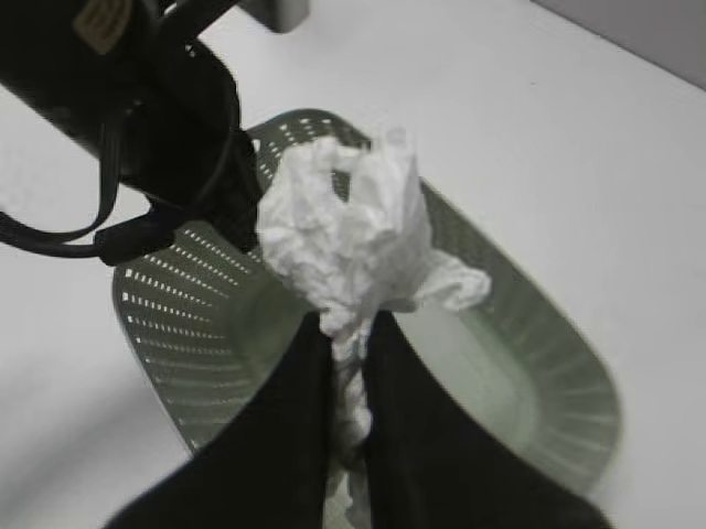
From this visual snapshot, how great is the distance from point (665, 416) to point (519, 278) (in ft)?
0.373

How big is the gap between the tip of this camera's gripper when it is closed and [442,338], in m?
0.231

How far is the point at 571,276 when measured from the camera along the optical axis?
34.8cm

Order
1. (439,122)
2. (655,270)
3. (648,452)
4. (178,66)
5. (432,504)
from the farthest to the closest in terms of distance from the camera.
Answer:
(439,122) > (655,270) > (648,452) > (178,66) > (432,504)

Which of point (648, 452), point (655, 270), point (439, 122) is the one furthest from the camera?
point (439, 122)

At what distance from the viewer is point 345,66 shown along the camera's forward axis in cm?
46.9

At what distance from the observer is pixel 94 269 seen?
0.424 m

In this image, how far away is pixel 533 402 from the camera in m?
0.319

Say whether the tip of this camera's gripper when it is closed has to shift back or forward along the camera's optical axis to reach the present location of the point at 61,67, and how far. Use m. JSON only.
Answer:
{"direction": "forward", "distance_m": 0.045}

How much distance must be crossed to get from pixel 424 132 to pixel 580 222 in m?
0.134

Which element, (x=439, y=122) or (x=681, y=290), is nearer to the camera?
(x=681, y=290)

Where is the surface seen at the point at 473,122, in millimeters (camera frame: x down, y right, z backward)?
(-93, 91, -416)

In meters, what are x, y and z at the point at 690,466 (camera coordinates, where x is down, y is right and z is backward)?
(0.118, 0.178, -0.289)

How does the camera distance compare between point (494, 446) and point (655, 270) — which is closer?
point (494, 446)

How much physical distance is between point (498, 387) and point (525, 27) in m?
0.297

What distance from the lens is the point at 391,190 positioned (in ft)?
0.309

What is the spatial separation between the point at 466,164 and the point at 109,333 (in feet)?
0.945

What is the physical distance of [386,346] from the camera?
0.328ft

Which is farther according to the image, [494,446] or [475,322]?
[475,322]

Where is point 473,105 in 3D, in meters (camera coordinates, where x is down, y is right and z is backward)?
(-0.109, 0.092, -0.424)

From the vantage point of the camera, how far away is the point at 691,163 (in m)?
0.367

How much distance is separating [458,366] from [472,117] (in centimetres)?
19.5

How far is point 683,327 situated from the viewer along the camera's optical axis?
322 mm

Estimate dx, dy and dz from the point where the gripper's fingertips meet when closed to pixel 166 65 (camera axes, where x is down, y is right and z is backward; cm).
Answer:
(-8.8, -6.5, -6.9)

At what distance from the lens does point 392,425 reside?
0.251ft

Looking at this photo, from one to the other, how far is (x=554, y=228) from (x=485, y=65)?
0.509 ft

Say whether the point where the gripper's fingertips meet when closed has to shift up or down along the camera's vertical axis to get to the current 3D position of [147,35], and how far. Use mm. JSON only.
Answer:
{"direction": "up", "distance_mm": 95}
